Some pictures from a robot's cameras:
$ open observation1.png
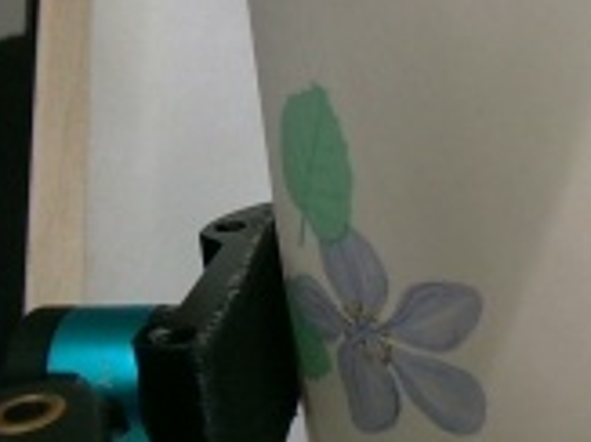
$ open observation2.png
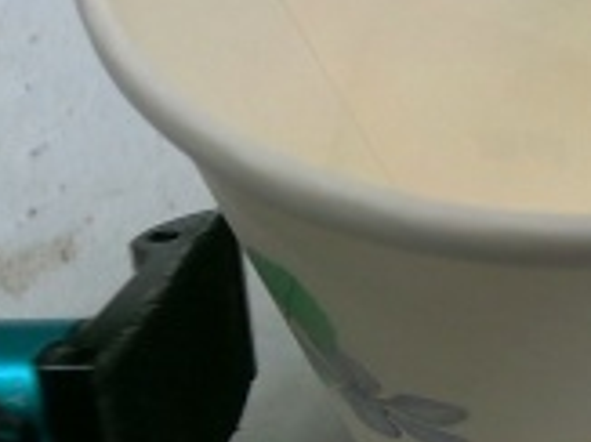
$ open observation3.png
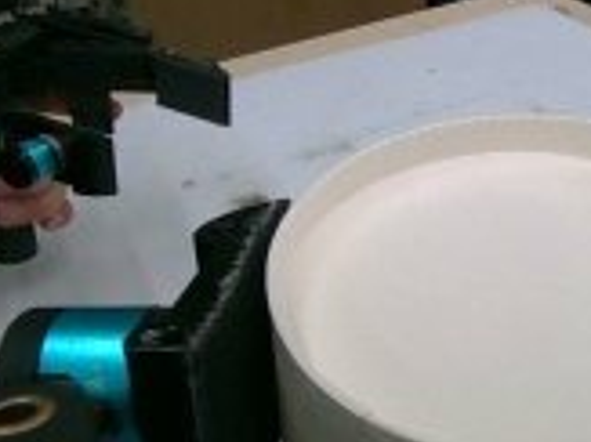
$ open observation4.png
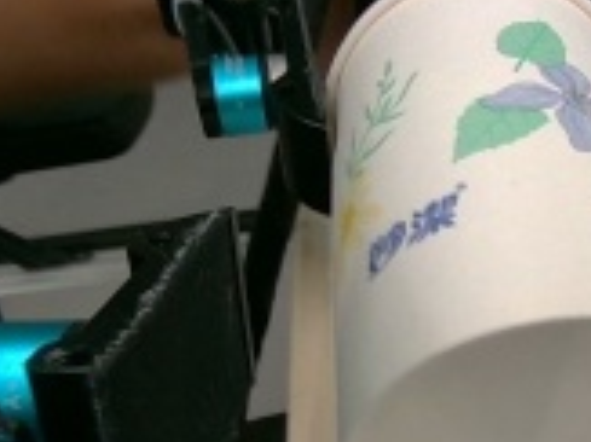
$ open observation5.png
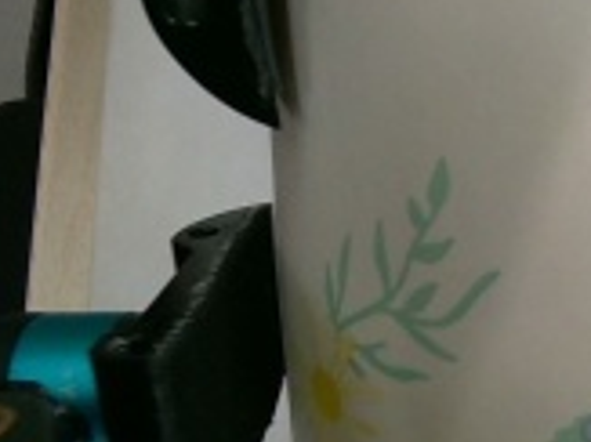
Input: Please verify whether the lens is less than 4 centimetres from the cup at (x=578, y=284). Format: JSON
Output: {"estimate": false}
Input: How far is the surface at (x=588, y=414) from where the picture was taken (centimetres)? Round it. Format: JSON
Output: {"estimate_cm": 7}
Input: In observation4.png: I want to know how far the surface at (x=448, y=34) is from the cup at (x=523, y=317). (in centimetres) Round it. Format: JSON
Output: {"estimate_cm": 5}
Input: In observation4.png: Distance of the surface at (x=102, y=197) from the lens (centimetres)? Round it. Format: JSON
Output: {"estimate_cm": 173}
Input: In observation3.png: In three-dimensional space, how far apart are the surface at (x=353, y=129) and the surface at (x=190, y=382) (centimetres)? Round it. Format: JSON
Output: {"estimate_cm": 47}
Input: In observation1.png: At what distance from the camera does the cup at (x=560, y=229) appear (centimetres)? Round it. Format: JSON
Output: {"estimate_cm": 7}
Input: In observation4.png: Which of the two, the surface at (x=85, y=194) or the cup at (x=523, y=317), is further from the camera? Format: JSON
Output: {"estimate": "surface at (x=85, y=194)"}
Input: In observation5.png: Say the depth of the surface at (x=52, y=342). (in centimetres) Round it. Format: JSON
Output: {"estimate_cm": 9}
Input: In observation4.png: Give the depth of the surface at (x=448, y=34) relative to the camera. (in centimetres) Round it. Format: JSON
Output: {"estimate_cm": 11}
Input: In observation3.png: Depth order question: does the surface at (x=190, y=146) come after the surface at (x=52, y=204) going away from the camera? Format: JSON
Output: {"estimate": true}
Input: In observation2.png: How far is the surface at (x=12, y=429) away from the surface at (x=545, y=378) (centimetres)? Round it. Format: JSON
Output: {"estimate_cm": 5}
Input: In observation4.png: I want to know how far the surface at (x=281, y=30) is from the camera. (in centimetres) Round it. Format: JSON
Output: {"estimate_cm": 17}
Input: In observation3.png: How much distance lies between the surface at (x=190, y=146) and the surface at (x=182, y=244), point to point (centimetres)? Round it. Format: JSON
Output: {"estimate_cm": 11}
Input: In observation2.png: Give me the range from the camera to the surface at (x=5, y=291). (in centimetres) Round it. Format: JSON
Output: {"estimate_cm": 15}
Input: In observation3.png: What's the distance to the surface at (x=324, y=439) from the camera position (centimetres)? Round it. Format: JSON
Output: {"estimate_cm": 8}
